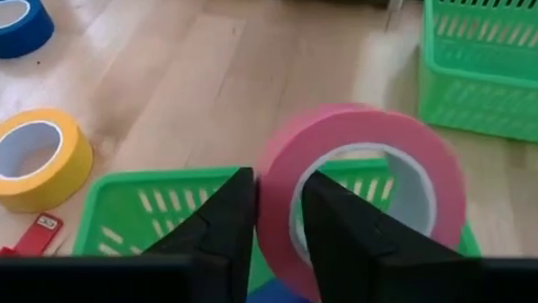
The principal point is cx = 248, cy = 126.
Q1. Tell me the x, y, z offset in mm from the gripper's fingertips to the pink tape roll, along camera axes x right, y up, z backward.
A1. (16, 18, 9)

Q2. If the gripper's fingertips are the origin and the axes are the camera's (x right, y up, z backward), what are the yellow tape's coordinates in mm?
A2. (-142, 16, -115)

